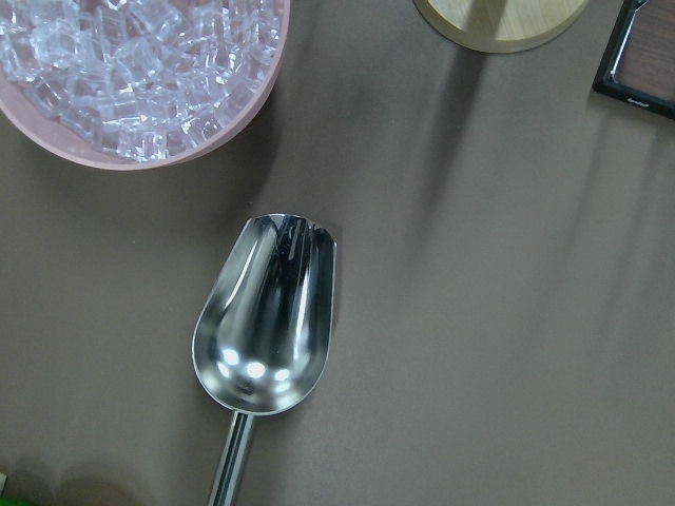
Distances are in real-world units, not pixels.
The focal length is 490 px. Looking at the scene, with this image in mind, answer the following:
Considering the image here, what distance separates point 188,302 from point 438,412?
0.717 ft

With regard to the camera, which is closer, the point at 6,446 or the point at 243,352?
the point at 243,352

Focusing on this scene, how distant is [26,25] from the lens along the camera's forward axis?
311mm

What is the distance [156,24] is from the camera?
335 millimetres

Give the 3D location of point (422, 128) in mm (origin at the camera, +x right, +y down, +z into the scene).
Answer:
(66, -97, 383)

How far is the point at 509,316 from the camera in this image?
383 mm

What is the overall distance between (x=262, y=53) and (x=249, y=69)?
0.014 metres

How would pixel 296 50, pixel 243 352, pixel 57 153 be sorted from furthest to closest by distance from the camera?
pixel 296 50 > pixel 243 352 > pixel 57 153

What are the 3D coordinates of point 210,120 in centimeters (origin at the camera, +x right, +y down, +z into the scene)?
(-8.5, -8.7, 32.2)

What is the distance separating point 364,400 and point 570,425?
0.534ft

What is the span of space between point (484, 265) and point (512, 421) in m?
0.126

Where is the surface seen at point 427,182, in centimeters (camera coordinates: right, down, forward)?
(7.0, -5.4, 38.3)

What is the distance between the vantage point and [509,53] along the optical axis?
1.243 ft

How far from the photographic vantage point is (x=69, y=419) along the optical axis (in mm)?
399

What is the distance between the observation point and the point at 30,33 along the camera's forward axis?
312 mm

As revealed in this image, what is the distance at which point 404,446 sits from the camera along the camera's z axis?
0.389 metres

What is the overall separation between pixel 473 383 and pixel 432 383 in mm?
31

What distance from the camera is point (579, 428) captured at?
0.383 m

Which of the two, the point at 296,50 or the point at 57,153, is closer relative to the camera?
the point at 57,153

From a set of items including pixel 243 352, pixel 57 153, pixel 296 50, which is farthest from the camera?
pixel 296 50

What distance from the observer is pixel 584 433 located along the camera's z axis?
1.257 ft

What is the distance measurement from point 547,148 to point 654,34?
117 mm

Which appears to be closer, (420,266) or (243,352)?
(243,352)
